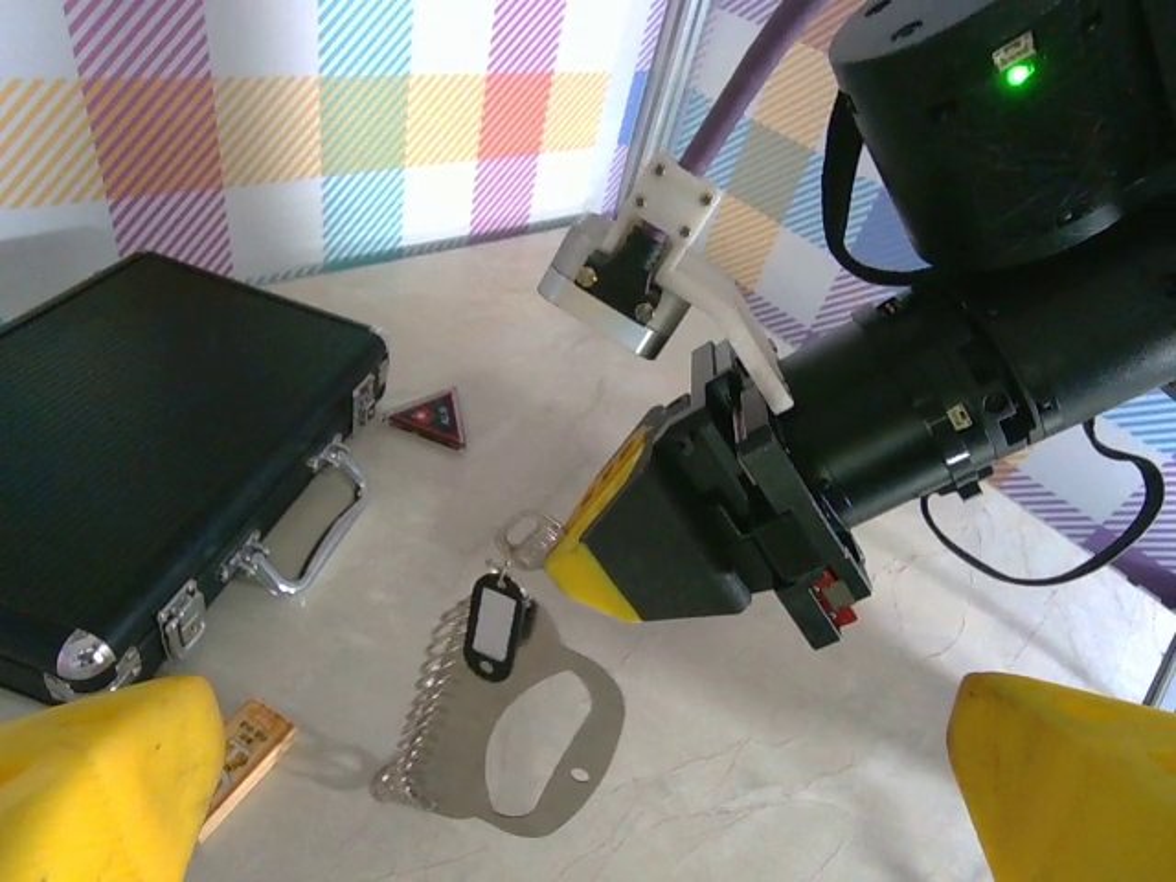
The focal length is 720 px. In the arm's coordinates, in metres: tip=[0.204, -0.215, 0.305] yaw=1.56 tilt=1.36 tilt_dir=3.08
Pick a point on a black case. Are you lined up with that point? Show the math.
Black case: at (177, 399)
Going straight down, the gripper lands: below the picture
Error right in the picture ≈ -0.196 m
Error up in the picture ≈ 0.303 m
Picture right, in the arm's axes = (cos(yaw), sin(yaw)) = (cos(1.56), sin(1.56)) = (0.011, 1.000)
Picture up, in the arm's axes = (-sin(yaw), cos(yaw)) = (-1.000, 0.011)
Move = error right · picture right + error up · picture up = -0.196 · (0.011, 1.000) + 0.303 · (-1.000, 0.011) = (-0.305, -0.193) m
New position = tip + move = (0.204, -0.215) + (-0.305, -0.193) = (-0.101, -0.408) m
Distance to move = √((-0.305)² + (-0.193)²) = 0.361 m
Lined up (within 0.02 m)? 0.361 ≥ 0.02, so no
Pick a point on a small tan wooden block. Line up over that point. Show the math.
Small tan wooden block: at (260, 734)
Going straight down, the gripper lands: below the picture
Error right in the picture ≈ -0.095 m
Error up in the picture ≈ 0.133 m
Picture right, in the arm's axes = (cos(yaw), sin(yaw)) = (cos(1.56), sin(1.56)) = (0.011, 1.000)
Picture up, in the arm's axes = (-sin(yaw), cos(yaw)) = (-1.000, 0.011)
Move = error right · picture right + error up · picture up = -0.095 · (0.011, 1.000) + 0.133 · (-1.000, 0.011) = (-0.134, -0.094) m
New position = tip + move = (0.204, -0.215) + (-0.134, -0.094) = (0.070, -0.309) m
Distance to move = √((-0.134)² + (-0.094)²) = 0.164 m
Already lined up (within 0.02 m)? 0.164 ≥ 0.02, so no
